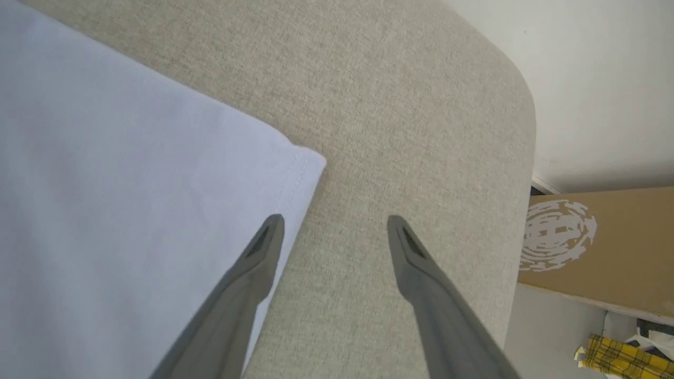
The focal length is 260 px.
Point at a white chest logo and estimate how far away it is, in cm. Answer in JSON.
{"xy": [560, 230], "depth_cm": 60.8}
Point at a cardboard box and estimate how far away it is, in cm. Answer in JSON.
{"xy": [597, 249], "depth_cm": 53.0}
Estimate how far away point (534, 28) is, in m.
0.33
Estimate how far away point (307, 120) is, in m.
0.16
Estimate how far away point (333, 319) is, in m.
0.16
